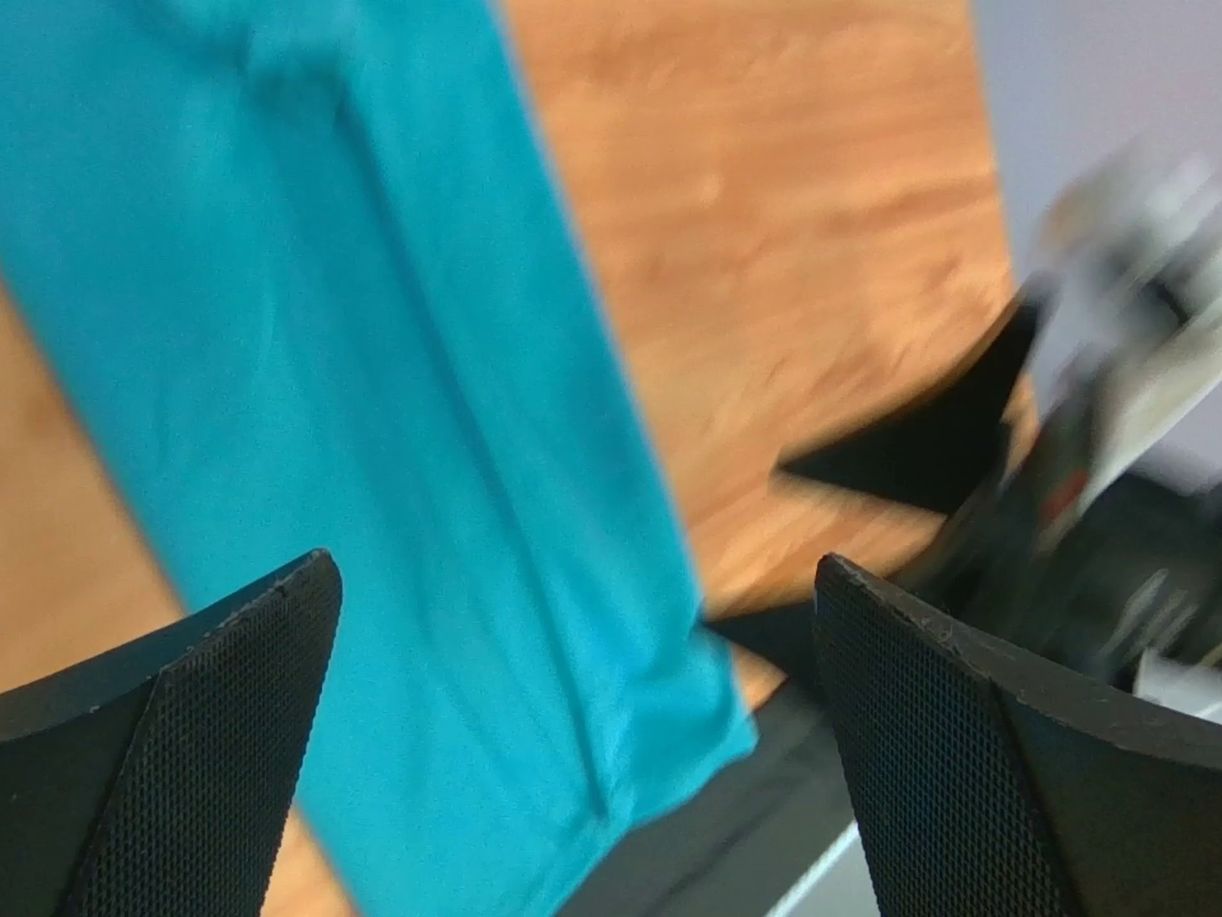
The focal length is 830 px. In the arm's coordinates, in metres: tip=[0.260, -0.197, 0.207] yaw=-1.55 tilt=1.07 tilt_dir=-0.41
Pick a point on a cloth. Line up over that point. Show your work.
Cloth: pixel (246, 173)
Where the gripper would land: (250, 535)
Error right in the image ≈ -0.007 m
Error up in the image ≈ 0.135 m
Image right, in the arm's axes = (cos(yaw), sin(yaw)) = (cos(-1.55), sin(-1.55)) = (0.021, -1.000)
Image up, in the arm's axes = (-sin(yaw), cos(yaw)) = (1.000, 0.021)
Move = error right * image right + error up * image up = -0.007 * (0.021, -1.000) + 0.135 * (1.000, 0.021) = (0.135, 0.010) m
Target = tip + move = (0.260, -0.197) + (0.135, 0.010) = (0.395, -0.187) m
Distance to move = sqrt(0.135^2 + 0.010^2) = 0.135 m
Lined up to begin with (within 0.02 m)? 0.135 >= 0.02, so no
